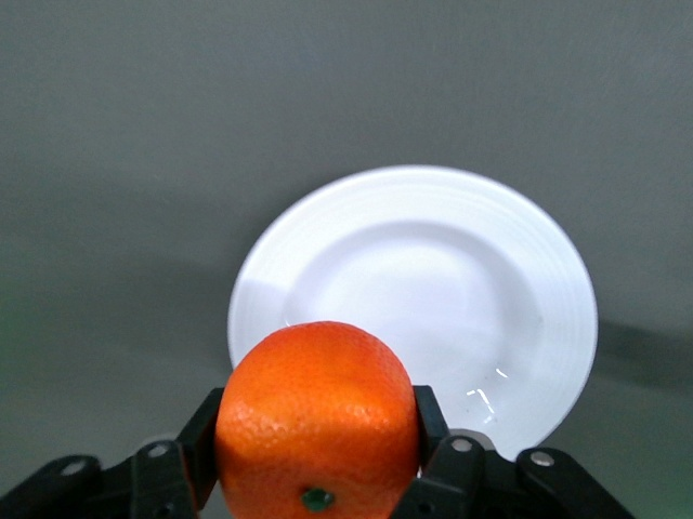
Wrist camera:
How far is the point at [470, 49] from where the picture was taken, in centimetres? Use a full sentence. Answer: The point at [470, 49] lies at roughly 22.5 cm from the camera.
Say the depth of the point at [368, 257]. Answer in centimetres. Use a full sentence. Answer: The range from the camera to the point at [368, 257] is 25.9 cm.
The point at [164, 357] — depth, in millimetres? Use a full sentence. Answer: The point at [164, 357] lies at roughly 304 mm from the camera.
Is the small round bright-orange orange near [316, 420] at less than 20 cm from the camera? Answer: yes
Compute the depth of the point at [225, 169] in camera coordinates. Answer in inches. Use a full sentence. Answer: The point at [225, 169] sits 10.1 in from the camera.
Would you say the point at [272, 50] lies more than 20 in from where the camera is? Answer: no
